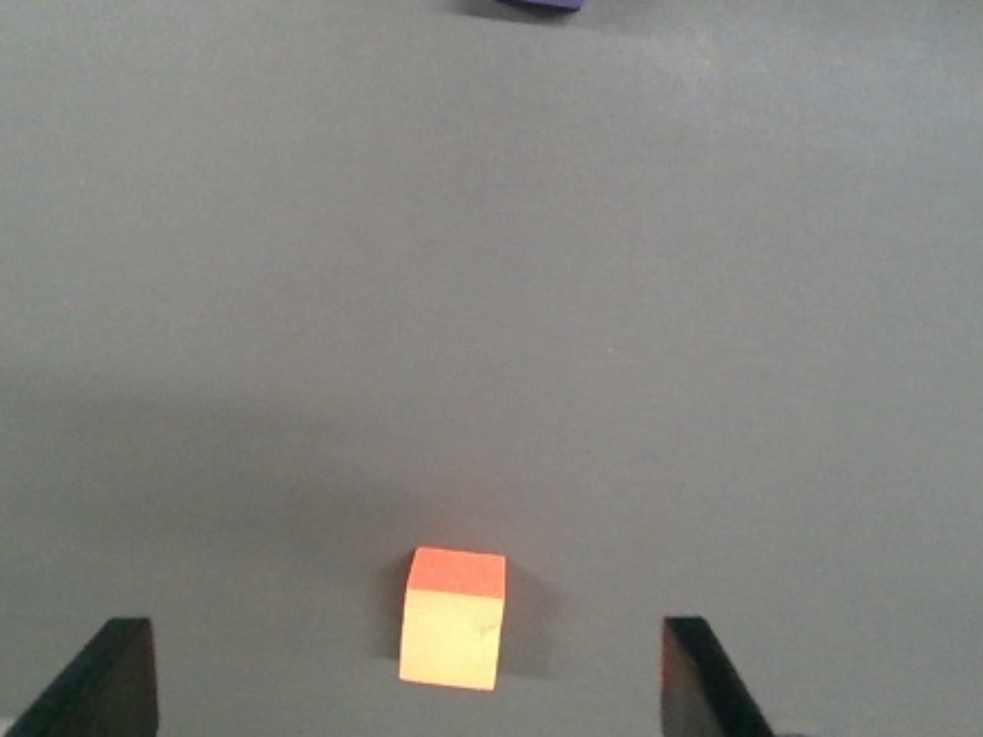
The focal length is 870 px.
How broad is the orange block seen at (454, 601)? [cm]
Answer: 5.8 cm
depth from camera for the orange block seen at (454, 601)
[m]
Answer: 0.520 m
